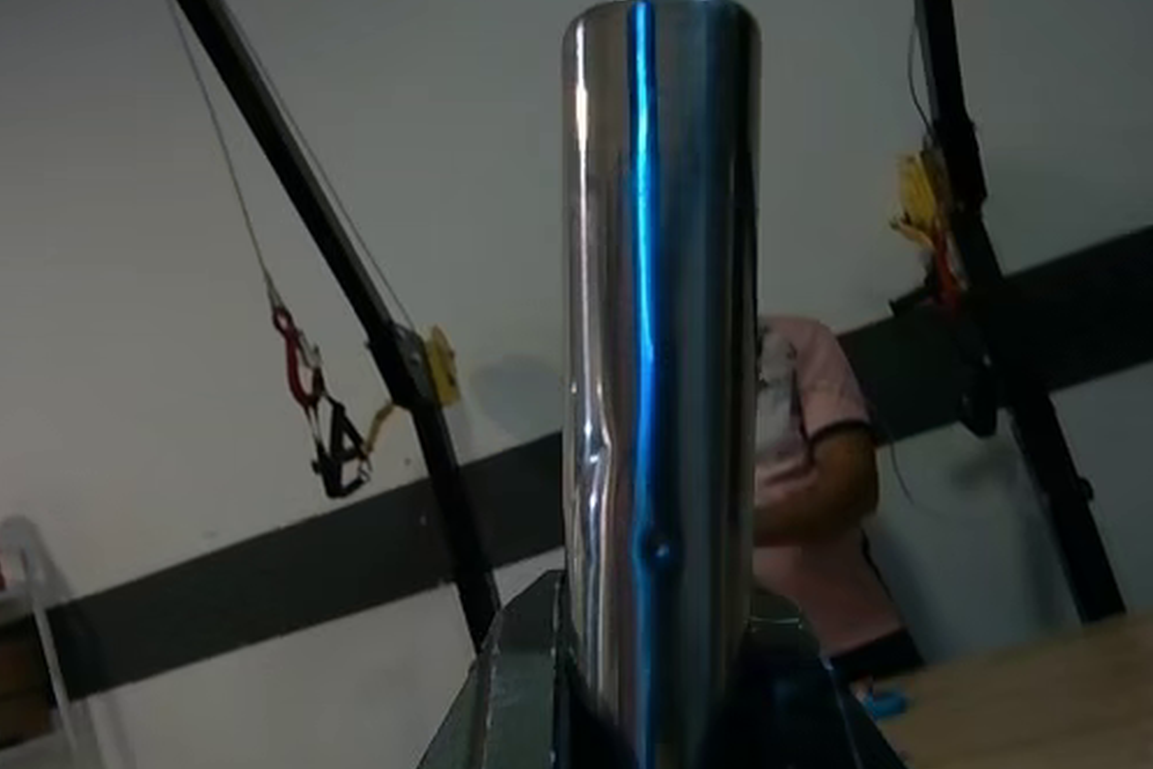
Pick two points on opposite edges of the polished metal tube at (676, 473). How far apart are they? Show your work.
Physical size ≈ 1.6 cm
Edges: (565, 472), (750, 474)
Size in the image = √((750 - 565)² + (474 - 472)²) = 185 px
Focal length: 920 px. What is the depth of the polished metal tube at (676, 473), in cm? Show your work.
Distance from the camera = focal length × physical size / size in the image = 920 × 1.6 / 185 = 8.0 cm
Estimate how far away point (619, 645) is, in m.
0.075
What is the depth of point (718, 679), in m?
0.075
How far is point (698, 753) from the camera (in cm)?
7.4
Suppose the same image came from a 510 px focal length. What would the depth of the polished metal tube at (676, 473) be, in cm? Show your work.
Distance from the camera = focal length × physical size / size in the image = 510 × 1.6 / 185 = 4.4 cm
